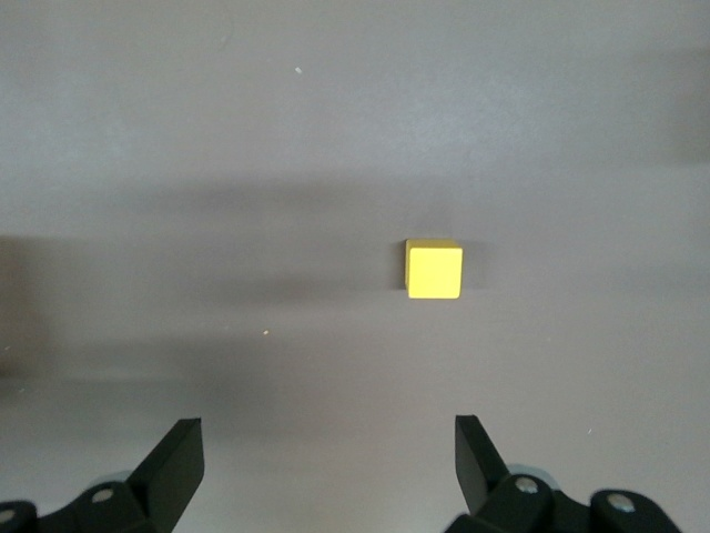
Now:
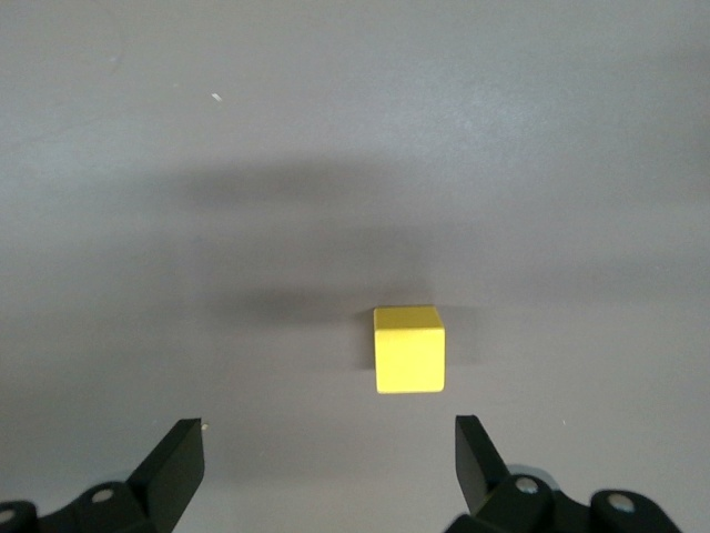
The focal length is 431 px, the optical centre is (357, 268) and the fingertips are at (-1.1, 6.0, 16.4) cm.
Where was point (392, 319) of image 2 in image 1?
[420, 244]
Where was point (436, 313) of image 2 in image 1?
[455, 243]
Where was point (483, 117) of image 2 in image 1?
[496, 95]
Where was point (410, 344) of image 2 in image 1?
[434, 259]
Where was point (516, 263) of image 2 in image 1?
[519, 208]
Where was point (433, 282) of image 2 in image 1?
[452, 220]
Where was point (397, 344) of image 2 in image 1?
[425, 259]
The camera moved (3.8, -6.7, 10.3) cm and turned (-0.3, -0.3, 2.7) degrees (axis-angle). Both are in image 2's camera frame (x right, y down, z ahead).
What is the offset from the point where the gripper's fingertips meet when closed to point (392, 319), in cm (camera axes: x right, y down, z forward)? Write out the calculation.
Match in image 1: (420, 244)
Lens distortion: small
Without the rotation = (420, 244) rotated by (0.3, 0.3, -2.7) degrees = (421, 239)
Parallax in y = 239 - 319 = -80 px
Pixels from centre = 239 - 268 = -29 px
Depth = (focal length * move down - pixels from centre * move ahead) / parallax = (431 * (-6.7) - (-29) * 10.3) / (-80) = (-2887.7 - (-298.7)) / (-80) = -2589 / (-80) = 32.4 cm
Right of the camera = (x - centre x) * depth / focal length = (392 - 357) * 32.4 / 431 = 2.6 cm
Down from the camera = (y - centre y) * depth / focal length = (319 - 268) * 32.4 / 431 = 3.8 cm
Offset = (right, down, depth) - fingertips = (2.6, 3.8, 32.4) - (-1.1, 6.0, 16.4) = (3.7, -2.2, 16.0) cm
Is that point where the fingertips would close? no
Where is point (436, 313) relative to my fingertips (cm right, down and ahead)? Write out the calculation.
Match in image 1: (455, 243)
Lens distortion: small
Without the rotation = (455, 243) rotated by (0.3, 0.3, -2.7) degrees = (456, 236)
Parallax in y = 236 - 313 = -77 px
Pixels from centre = 236 - 268 = -32 px
Depth = (focal length * move down - pixels from centre * move ahead) / parallax = (431 * (-6.7) - (-32) * 10.3) / (-77) = (-2887.7 - (-329.6)) / (-77) = -2558.1 / (-77) = 33.2 cm
Right of the camera = (x - centre x) * depth / focal length = (436 - 357) * 33.2 / 431 = 6.1 cm
Down from the camera = (y - centre y) * depth / focal length = (313 - 268) * 33.2 / 431 = 3.5 cm
Offset = (right, down, depth) - fingertips = (6.1, 3.5, 33.2) - (-1.1, 6.0, 16.4) = (7.2, -2.5, 16.8) cm
Is that point where the fingertips would close? no
